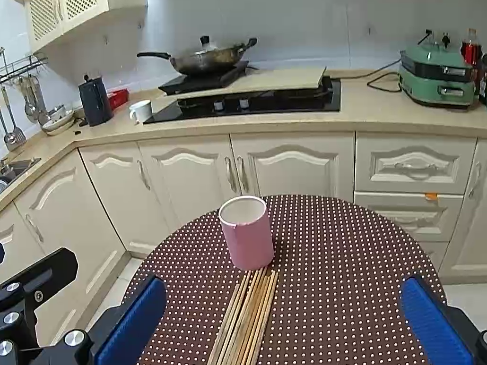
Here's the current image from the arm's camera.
(1) How far does the pink cup at x=248, y=242 lie from the point of view of this shot, in centimetres?
Solution: I'd estimate 46.4cm.
(2) width of the pink cup at x=248, y=242, in centimetres?
Solution: Probably around 7.6cm.
(3) The green appliance at x=434, y=74 is how far from the camera, in centimetres?
Solution: It's roughly 79.4cm from the lens.
(4) Give me the longest visible dimension of the pink cup at x=248, y=242. (in centimetres)
Solution: I make the pink cup at x=248, y=242 about 13.0cm.
(5) What is the direct line distance between the green appliance at x=434, y=74 and the pale chopstick at x=272, y=289, in centimetres?
Solution: My estimate is 81.9cm.
